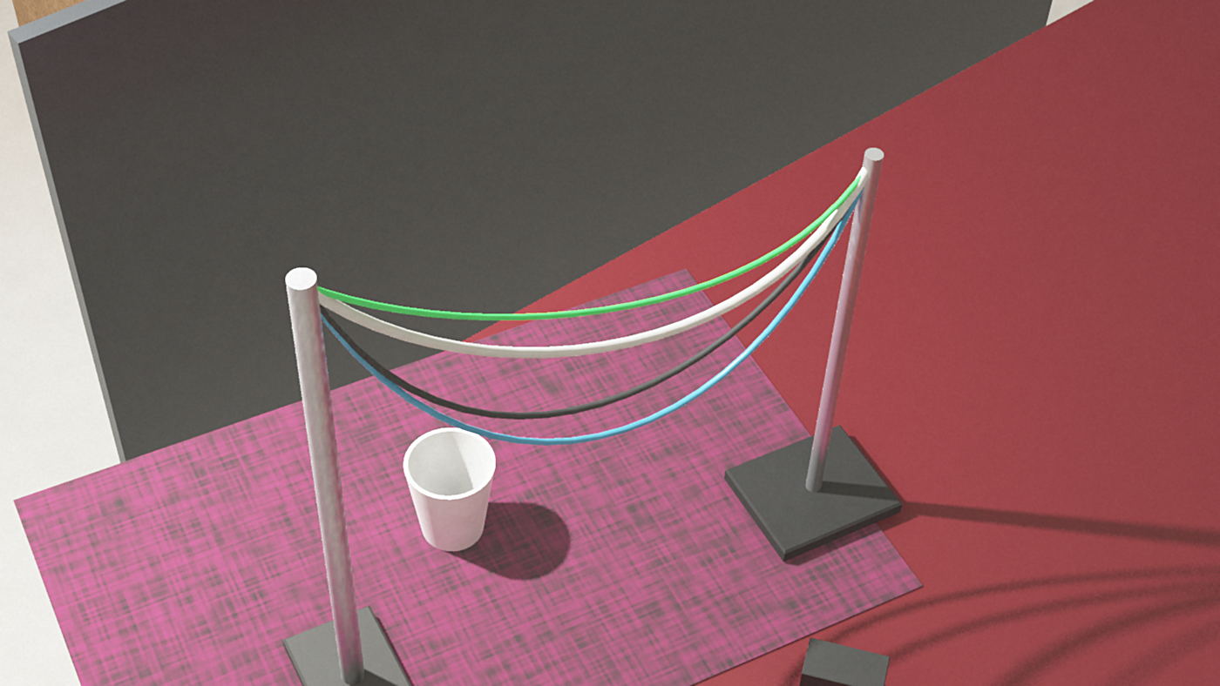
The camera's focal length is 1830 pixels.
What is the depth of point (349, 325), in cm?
206.2
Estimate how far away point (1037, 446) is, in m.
1.623
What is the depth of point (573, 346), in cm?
127.3
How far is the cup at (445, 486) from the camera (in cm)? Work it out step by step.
Physical size ≈ 9.9 cm
Opposite edges: (434, 545), (456, 428)
Size in pixels = √((456 − 434)² + (545 − 428)²) = 119 px
Distance = focal length × physical size / size in pixels = 1830 × 9.9 / 119 = 152.2 cm
